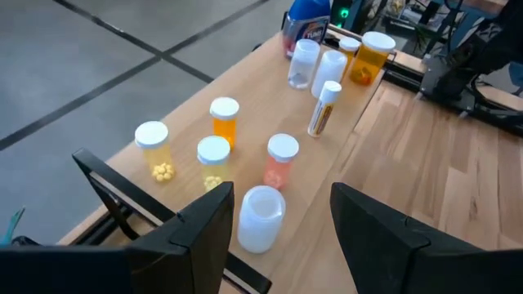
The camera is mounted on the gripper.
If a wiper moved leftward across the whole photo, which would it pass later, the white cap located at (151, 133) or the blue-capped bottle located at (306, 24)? The white cap.
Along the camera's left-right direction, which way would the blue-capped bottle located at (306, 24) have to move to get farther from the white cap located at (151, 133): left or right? Right.
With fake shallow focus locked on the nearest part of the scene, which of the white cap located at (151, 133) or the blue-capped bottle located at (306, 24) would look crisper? The white cap.
